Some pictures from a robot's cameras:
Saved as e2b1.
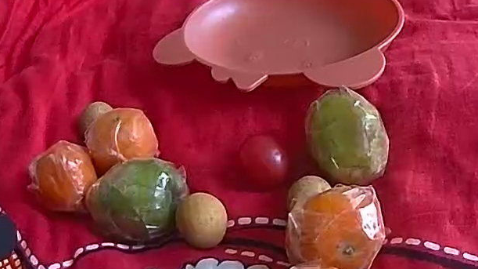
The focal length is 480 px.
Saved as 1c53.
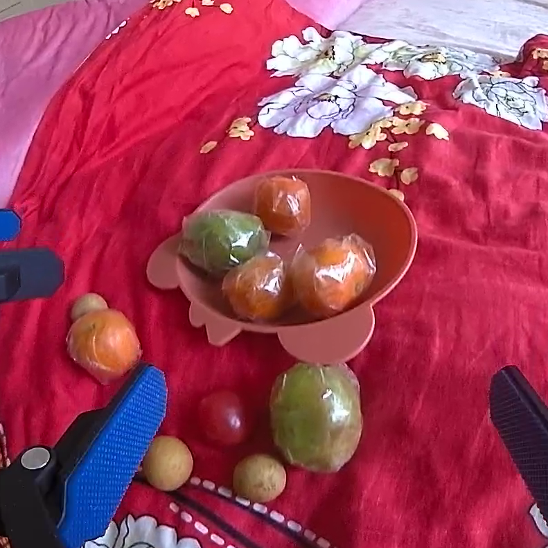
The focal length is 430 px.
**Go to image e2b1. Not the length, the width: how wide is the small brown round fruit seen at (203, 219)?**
I'd put it at 2.6 cm.

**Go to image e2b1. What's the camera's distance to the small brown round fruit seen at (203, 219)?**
It's about 22.7 cm away.

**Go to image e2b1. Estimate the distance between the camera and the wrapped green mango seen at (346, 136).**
About 23.4 cm.

